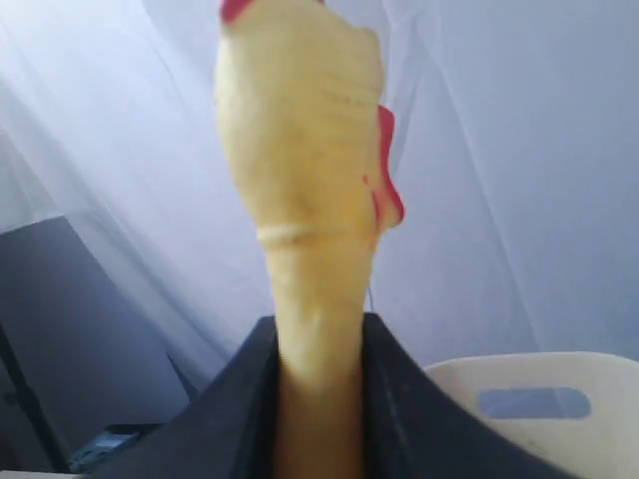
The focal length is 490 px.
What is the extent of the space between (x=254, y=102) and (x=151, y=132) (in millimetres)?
559

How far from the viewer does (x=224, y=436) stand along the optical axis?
0.07 m

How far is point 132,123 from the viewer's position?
617mm

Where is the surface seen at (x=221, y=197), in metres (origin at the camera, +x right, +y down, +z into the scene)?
(-0.119, -0.027, 0.607)

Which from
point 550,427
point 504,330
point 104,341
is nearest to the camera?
point 550,427

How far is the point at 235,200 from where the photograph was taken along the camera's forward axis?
60.0 centimetres

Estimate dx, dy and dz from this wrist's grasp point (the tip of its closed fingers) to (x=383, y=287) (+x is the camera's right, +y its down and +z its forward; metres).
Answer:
(0.074, 0.046, 0.441)

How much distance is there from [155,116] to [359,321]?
0.56 metres

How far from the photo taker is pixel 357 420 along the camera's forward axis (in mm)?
84

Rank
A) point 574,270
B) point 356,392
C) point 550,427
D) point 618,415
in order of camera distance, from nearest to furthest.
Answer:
point 356,392 → point 618,415 → point 550,427 → point 574,270

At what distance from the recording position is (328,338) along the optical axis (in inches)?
3.76

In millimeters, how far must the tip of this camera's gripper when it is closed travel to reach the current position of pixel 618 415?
298

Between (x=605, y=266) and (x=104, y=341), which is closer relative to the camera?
(x=605, y=266)

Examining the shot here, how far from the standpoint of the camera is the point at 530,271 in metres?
0.49

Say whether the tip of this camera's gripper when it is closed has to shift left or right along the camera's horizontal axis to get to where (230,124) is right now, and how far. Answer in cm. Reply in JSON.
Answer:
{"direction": "left", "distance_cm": 1.9}

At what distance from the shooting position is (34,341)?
3.406 ft

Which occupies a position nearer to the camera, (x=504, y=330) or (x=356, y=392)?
(x=356, y=392)

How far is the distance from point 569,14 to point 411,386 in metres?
0.41

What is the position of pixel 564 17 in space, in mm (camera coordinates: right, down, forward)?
(196, -160, 395)

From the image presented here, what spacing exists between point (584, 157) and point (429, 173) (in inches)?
5.27

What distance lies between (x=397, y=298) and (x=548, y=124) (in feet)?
0.79

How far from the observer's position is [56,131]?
690 mm

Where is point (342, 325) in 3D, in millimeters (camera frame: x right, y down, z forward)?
(5, 21, 97)

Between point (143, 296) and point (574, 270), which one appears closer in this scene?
point (574, 270)

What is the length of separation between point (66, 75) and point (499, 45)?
52.0 cm

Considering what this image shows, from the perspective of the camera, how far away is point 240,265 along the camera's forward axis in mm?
644

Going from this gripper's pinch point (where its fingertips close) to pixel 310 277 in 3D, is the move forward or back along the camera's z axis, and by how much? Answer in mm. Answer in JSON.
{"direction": "back", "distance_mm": 25}
